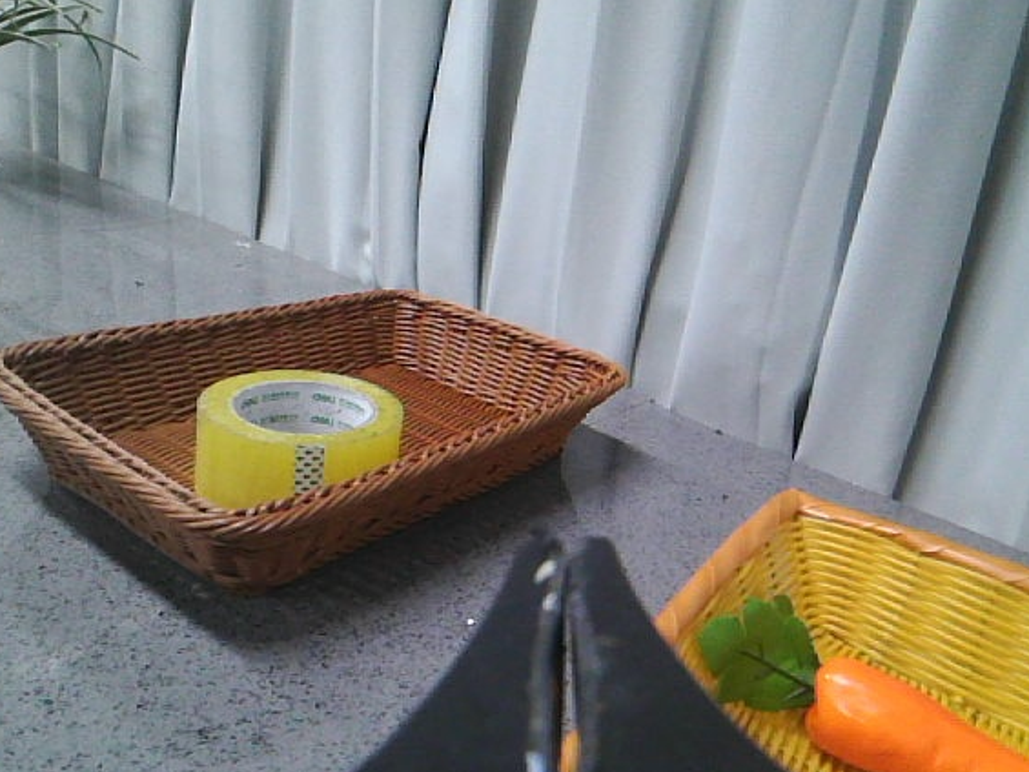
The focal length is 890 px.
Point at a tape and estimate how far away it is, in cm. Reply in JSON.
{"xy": [275, 454], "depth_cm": 44.9}
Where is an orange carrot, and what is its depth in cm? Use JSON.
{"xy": [878, 723], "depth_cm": 36.3}
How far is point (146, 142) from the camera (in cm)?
118.3
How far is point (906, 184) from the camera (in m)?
0.61
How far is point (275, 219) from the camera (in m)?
1.07
